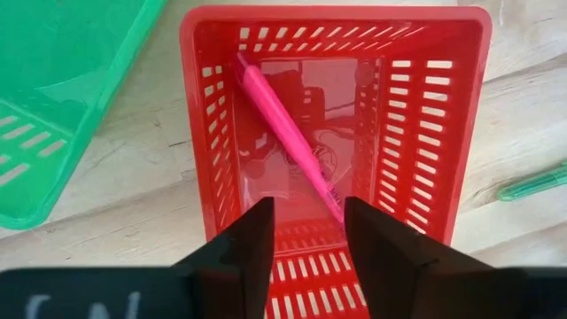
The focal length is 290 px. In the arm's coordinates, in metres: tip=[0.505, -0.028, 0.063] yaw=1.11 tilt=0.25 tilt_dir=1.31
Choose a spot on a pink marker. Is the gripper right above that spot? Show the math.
Pink marker: at (283, 124)
Spot straight below the gripper: (277, 164)
Gap right in the picture ≈ 0.001 m
Gap up in the picture ≈ 0.026 m
Picture right, in the arm's axes = (cos(yaw), sin(yaw)) = (cos(1.11), sin(1.11)) = (0.445, 0.896)
Picture up, in the arm's axes = (-sin(yaw), cos(yaw)) = (-0.896, 0.445)
Move = gap right × picture right + gap up × picture up = 0.001 × (0.445, 0.896) + 0.026 × (-0.896, 0.445) = (-0.023, 0.012) m
New position = tip + move = (0.505, -0.028) + (-0.023, 0.012) = (0.482, -0.016) m
Length of the move = √((-0.023)² + 0.012²) = 0.026 m
Lined up (within 0.02 m)? 0.026 ≥ 0.02, so no
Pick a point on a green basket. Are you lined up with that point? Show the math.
Green basket: at (61, 97)
Spot straight below the gripper: (277, 164)
Gap right in the picture ≈ -0.105 m
Gap up in the picture ≈ 0.041 m
Picture right, in the arm's axes = (cos(yaw), sin(yaw)) = (cos(1.11), sin(1.11)) = (0.445, 0.896)
Picture up, in the arm's axes = (-sin(yaw), cos(yaw)) = (-0.896, 0.445)
Move = gap right × picture right + gap up × picture up = -0.105 × (0.445, 0.896) + 0.041 × (-0.896, 0.445) = (-0.083, -0.076) m
New position = tip + move = (0.505, -0.028) + (-0.083, -0.076) = (0.422, -0.104) m
Length of the move = √((-0.083)² + (-0.076)²) = 0.113 m
Lined up (within 0.02 m)? 0.113 ≥ 0.02, so no
